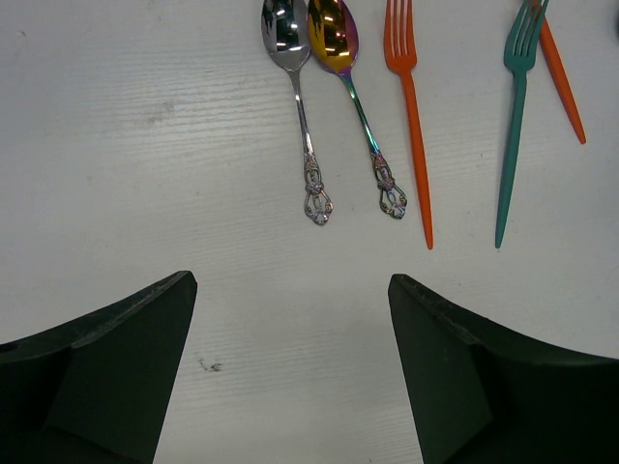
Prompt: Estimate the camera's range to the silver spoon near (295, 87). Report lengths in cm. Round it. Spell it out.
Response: Twenty-seven centimetres

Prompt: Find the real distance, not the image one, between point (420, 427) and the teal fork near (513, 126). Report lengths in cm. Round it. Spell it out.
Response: Twenty-five centimetres

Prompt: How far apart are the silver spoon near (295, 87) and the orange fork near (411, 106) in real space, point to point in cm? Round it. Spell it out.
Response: Eight centimetres

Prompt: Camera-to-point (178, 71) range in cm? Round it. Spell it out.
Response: Twenty-six centimetres

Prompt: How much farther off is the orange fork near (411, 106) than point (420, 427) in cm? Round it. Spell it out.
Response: Sixteen centimetres

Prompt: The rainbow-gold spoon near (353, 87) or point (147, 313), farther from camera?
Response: The rainbow-gold spoon near (353, 87)

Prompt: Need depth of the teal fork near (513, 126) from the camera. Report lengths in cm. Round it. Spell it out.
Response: Twenty-eight centimetres

